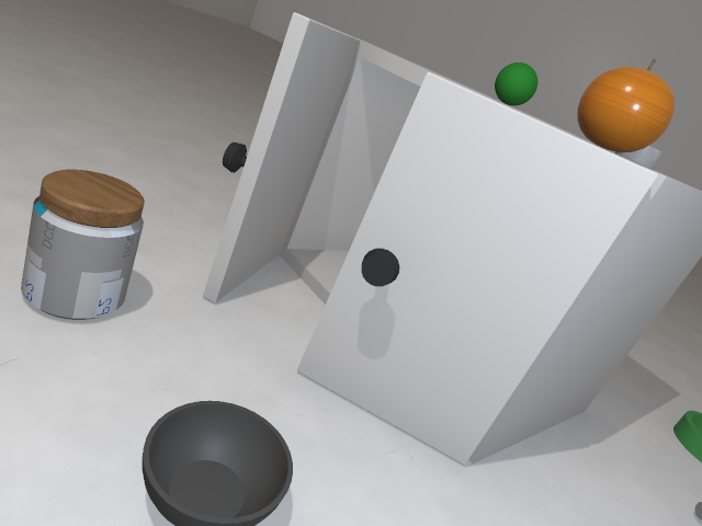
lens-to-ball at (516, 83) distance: 509 millimeters
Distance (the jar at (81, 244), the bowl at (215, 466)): 178 millimeters
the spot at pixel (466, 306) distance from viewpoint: 372 millimeters
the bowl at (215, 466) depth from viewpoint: 317 millimeters
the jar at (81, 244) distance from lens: 354 millimeters
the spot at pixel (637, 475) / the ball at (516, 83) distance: 409 millimeters
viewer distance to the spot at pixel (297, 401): 405 millimeters
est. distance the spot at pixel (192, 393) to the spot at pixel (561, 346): 278 millimeters
